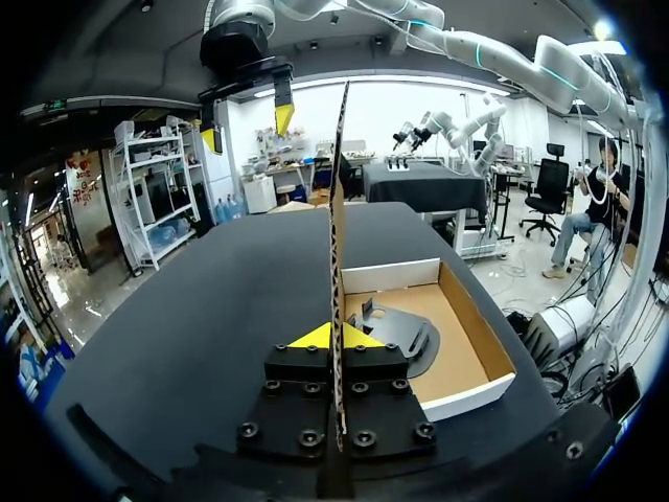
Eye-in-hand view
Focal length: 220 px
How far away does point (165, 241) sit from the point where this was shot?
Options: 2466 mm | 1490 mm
2466 mm
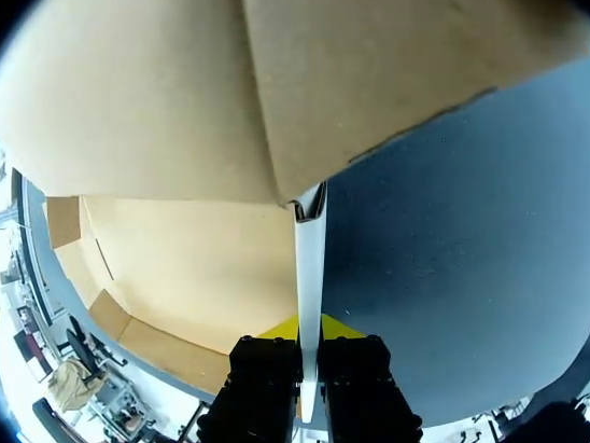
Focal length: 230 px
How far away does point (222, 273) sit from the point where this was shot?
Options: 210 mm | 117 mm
117 mm
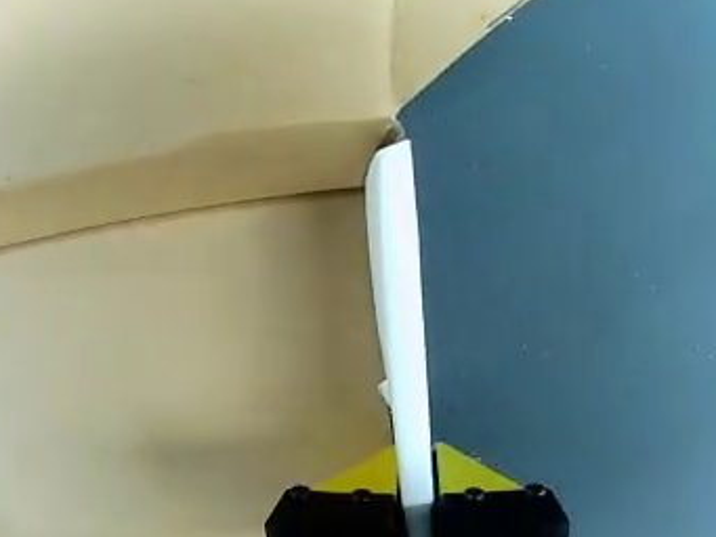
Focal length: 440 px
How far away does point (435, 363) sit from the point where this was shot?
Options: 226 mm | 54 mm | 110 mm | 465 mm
110 mm
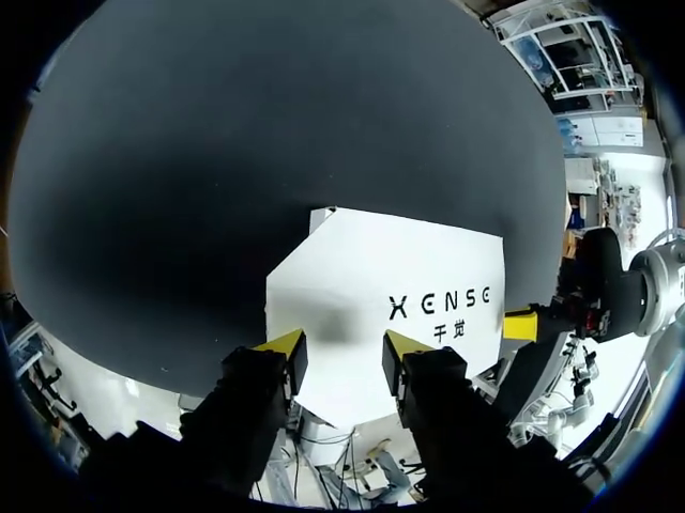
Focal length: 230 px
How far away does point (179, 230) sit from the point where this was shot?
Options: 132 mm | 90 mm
132 mm
